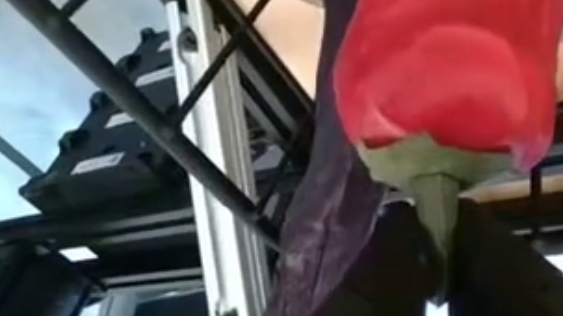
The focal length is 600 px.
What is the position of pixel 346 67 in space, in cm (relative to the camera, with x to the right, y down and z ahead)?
(1.1, -1.5, 9.7)

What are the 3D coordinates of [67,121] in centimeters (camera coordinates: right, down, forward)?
(-55.2, -9.9, 167.5)

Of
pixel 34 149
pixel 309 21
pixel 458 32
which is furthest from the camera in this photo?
pixel 34 149

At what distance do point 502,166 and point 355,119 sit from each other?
0.025m

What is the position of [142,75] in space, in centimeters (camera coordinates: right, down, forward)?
(-10.2, -6.3, 46.7)

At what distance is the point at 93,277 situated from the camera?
1.470 ft

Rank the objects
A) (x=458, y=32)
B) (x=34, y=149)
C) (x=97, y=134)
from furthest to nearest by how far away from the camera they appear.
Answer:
(x=34, y=149) → (x=97, y=134) → (x=458, y=32)

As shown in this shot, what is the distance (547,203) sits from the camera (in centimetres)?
26.7

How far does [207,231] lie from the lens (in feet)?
0.830

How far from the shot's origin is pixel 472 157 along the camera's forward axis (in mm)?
91

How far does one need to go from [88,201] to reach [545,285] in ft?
1.213

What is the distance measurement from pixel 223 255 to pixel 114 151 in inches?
6.82

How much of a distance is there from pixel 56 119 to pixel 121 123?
1.353 m

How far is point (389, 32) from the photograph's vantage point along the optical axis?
0.305 feet

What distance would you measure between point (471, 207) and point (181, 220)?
11.03 inches

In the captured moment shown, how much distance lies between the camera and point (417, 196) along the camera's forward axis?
9.4cm

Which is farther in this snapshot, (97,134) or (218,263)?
(97,134)

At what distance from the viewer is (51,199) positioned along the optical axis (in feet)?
1.384

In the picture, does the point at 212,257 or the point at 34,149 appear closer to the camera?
the point at 212,257

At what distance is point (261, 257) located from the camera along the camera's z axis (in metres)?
0.261

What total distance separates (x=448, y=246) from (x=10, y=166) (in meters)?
2.064

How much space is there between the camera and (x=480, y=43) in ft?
0.291

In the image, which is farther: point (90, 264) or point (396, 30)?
point (90, 264)
